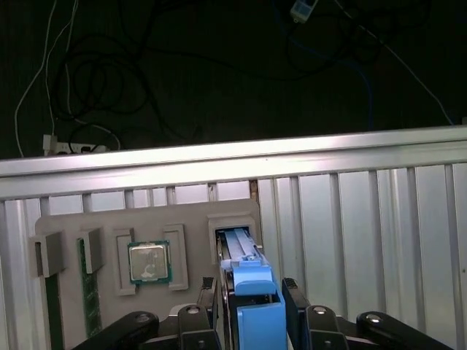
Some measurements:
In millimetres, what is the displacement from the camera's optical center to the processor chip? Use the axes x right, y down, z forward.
(-74, 75, 254)

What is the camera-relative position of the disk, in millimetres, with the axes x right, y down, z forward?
(8, 50, 125)

